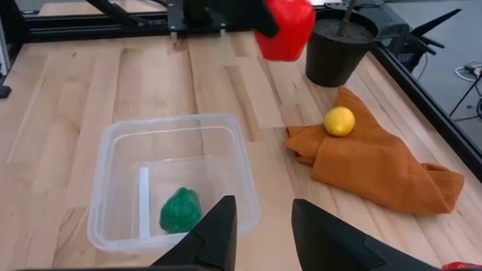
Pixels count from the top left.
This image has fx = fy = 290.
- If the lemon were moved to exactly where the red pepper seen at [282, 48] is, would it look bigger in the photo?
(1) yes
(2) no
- (1) yes
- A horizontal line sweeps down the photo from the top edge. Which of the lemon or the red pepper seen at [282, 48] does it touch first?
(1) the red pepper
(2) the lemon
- (1) the red pepper
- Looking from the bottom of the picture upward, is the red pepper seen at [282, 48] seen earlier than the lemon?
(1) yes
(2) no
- (2) no
